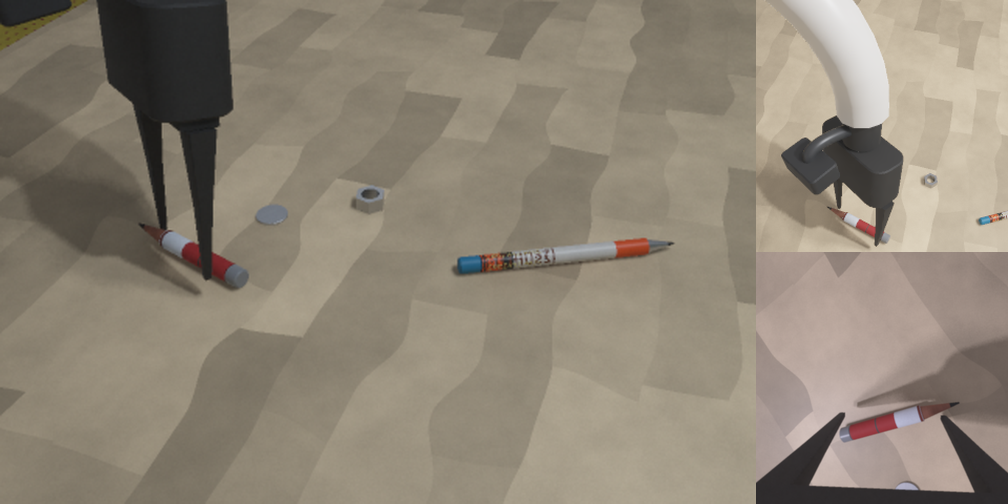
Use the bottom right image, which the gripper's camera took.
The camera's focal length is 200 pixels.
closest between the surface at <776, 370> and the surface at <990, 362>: surface at <990, 362>
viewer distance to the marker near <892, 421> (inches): 6.3
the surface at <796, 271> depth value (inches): 7.3
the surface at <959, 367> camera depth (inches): 6.3
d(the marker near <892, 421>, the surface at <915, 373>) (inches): 1.7
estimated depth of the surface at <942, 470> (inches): 6.6
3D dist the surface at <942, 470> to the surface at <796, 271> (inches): 8.5
